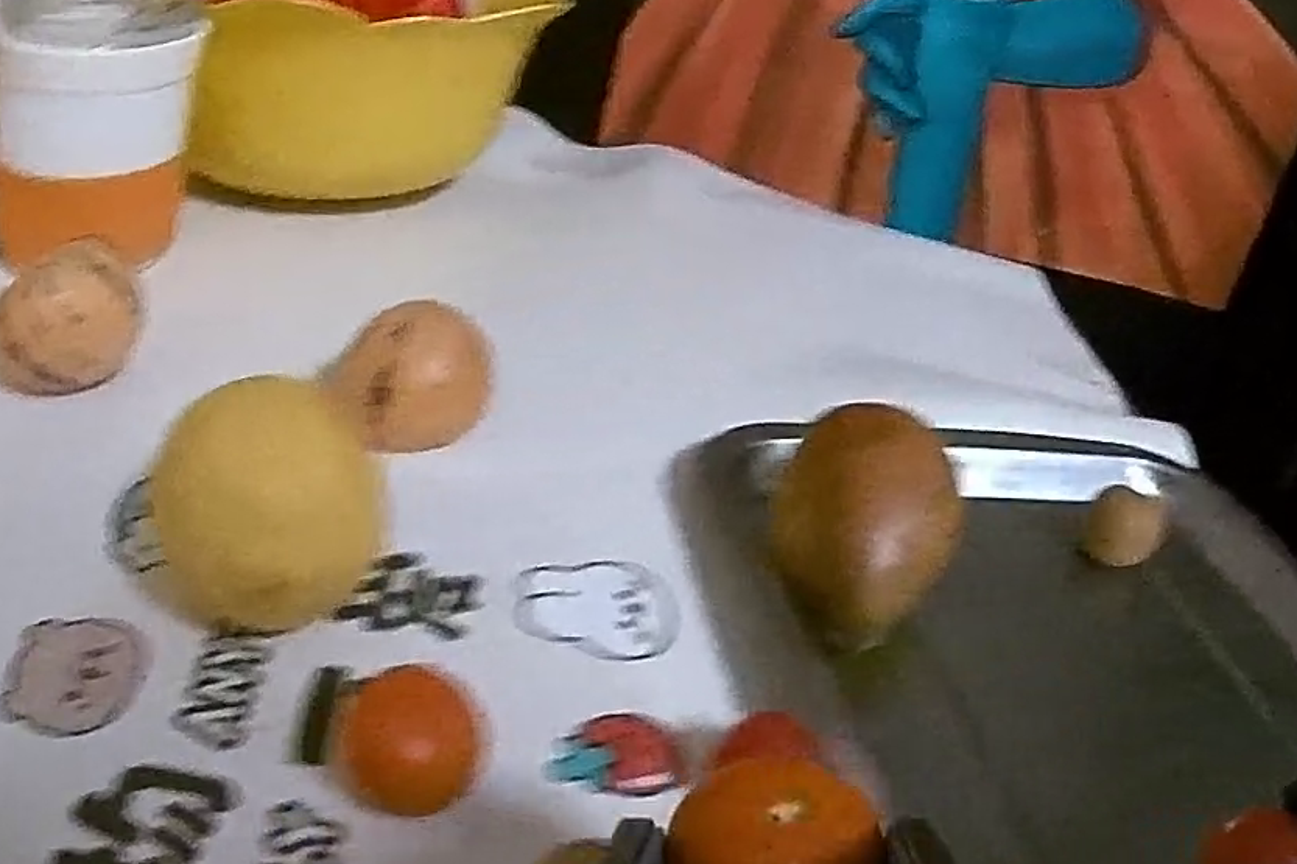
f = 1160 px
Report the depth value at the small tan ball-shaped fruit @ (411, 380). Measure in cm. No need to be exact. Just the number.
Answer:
32
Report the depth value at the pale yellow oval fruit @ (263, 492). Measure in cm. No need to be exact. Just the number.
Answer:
23
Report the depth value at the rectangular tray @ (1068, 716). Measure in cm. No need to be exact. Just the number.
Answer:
30
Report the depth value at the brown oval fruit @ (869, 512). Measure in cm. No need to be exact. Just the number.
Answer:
29
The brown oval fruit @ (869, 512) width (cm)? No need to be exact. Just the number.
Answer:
6
